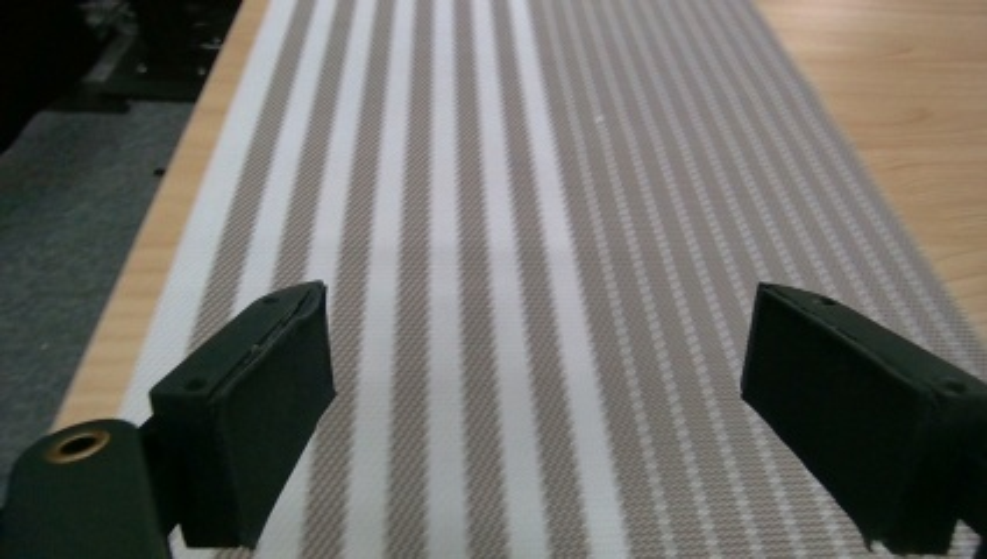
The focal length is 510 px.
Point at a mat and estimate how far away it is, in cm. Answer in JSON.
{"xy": [501, 234], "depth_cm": 20.2}
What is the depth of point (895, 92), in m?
0.282
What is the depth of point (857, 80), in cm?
28.5
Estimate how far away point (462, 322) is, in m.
0.178
